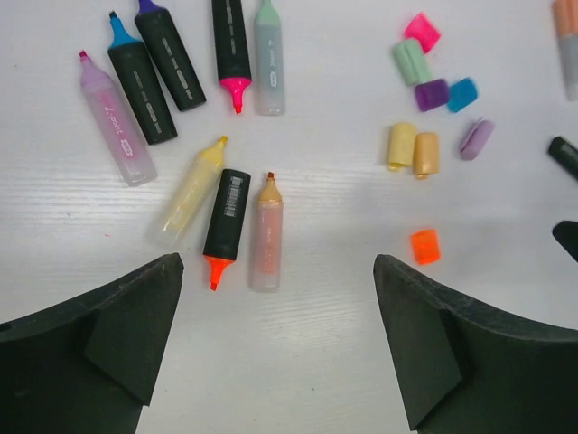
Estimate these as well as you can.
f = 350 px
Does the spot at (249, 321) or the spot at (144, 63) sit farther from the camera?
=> the spot at (249, 321)
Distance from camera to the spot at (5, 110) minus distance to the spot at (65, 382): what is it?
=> 0.175 m
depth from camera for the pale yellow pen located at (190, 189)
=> 0.278 m
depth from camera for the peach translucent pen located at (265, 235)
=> 0.298 m
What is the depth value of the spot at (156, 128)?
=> 0.269 m
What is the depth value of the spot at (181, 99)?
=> 0.276 m
